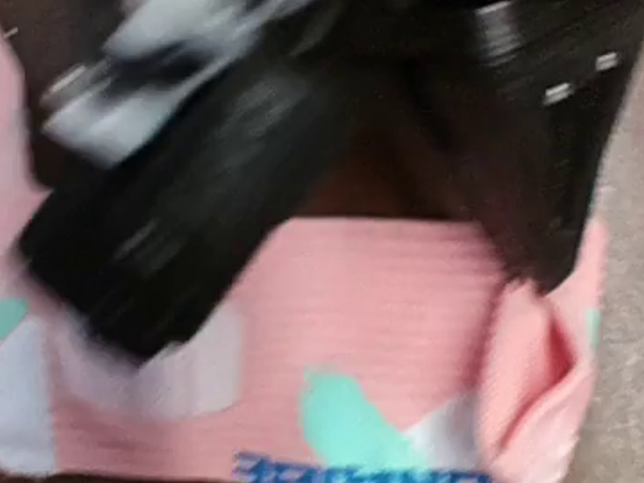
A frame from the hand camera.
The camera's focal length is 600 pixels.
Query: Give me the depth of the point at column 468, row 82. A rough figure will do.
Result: The camera is 104mm from the point at column 468, row 82.
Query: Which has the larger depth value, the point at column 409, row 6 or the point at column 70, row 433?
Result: It's the point at column 70, row 433.
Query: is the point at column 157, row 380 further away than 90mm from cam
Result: Yes.
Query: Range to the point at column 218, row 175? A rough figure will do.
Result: That's 75mm.
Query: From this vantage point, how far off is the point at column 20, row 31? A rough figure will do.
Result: It's about 216mm away.
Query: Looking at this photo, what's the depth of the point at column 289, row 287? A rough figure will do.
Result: Approximately 178mm.
